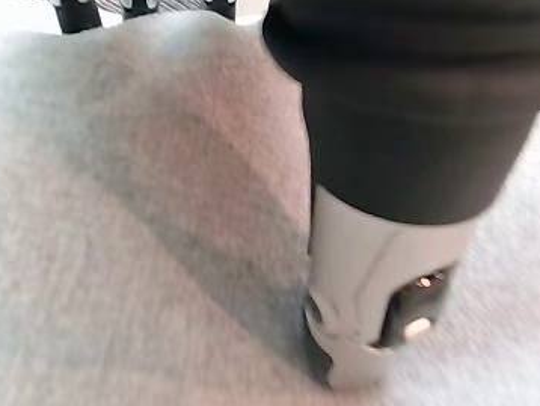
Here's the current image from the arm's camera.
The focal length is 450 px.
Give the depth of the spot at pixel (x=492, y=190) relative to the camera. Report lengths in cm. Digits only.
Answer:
7
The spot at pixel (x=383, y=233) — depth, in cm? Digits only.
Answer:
8
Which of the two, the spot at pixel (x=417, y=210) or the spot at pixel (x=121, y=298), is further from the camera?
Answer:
spot at pixel (x=121, y=298)
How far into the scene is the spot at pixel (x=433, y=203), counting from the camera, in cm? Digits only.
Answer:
7
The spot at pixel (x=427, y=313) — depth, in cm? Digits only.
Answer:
10
